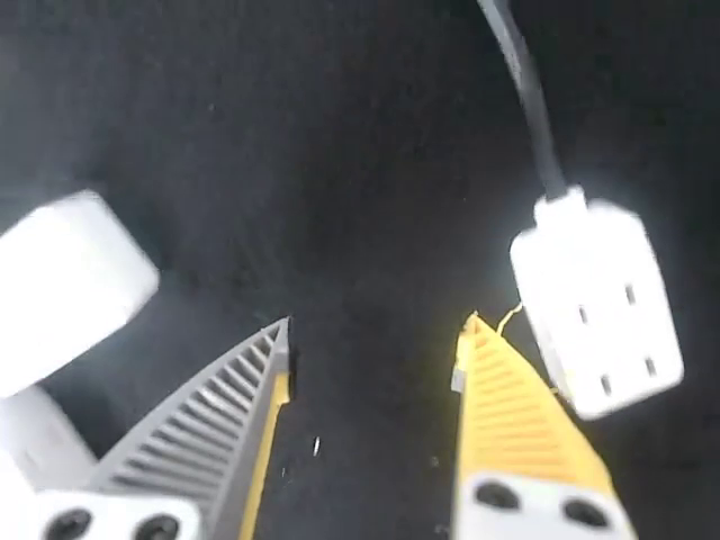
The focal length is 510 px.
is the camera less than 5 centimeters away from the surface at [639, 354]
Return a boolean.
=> false
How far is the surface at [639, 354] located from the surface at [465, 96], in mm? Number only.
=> 73
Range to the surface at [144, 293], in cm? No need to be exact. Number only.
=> 13
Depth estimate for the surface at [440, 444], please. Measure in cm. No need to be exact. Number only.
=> 16
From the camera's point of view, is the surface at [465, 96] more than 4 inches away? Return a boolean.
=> true
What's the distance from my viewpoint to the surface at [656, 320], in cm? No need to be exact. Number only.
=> 11
